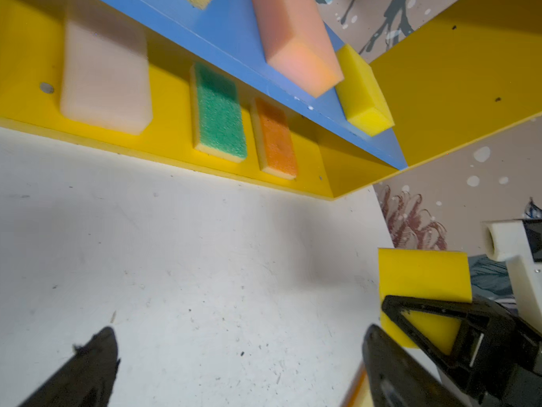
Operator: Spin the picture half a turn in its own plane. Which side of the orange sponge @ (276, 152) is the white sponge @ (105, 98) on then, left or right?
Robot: Right
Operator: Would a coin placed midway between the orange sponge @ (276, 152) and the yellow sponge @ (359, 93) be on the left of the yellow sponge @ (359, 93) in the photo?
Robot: Yes
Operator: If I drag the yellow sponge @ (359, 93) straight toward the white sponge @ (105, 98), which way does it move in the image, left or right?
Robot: Left
